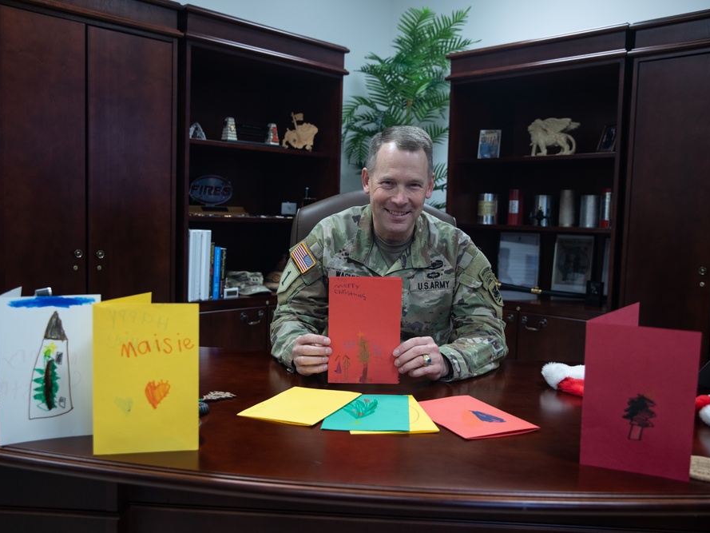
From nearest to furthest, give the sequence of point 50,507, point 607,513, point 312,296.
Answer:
point 607,513 < point 50,507 < point 312,296

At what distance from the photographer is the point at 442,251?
1793 mm

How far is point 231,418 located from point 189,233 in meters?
1.84

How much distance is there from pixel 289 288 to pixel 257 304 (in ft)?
4.48

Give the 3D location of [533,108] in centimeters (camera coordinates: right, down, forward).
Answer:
(100, -89, 349)

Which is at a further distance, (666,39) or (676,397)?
(666,39)

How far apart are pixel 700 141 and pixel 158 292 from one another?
2.39 m

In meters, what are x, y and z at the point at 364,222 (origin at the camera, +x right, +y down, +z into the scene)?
(0.03, -0.13, 1.83)

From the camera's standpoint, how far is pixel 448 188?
134 inches

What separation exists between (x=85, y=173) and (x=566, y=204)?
2301mm

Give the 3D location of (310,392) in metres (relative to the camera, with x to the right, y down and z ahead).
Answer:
(-0.09, 0.26, 1.27)

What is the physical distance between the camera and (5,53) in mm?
2269

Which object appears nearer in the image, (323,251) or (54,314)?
(54,314)

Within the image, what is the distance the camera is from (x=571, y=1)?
134 inches

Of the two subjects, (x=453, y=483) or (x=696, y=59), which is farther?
(x=696, y=59)

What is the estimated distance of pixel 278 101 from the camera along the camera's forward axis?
3.58 metres

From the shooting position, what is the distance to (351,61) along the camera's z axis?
13.0ft

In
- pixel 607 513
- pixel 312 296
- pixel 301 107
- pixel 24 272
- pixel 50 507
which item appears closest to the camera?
pixel 607 513

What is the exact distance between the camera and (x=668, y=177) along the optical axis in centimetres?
265

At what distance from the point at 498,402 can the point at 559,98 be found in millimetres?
2585

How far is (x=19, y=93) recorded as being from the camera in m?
2.31

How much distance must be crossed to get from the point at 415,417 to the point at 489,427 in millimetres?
133

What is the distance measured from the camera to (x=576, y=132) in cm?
332
